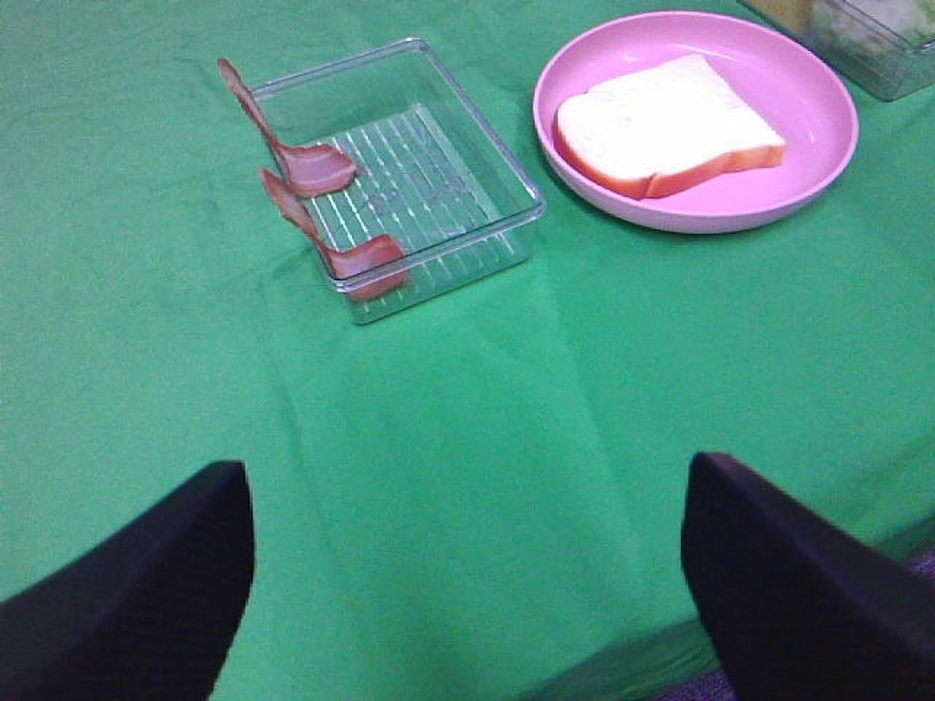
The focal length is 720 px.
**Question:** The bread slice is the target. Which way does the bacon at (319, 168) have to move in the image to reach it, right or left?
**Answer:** right

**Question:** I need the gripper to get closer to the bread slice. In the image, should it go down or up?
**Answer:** up

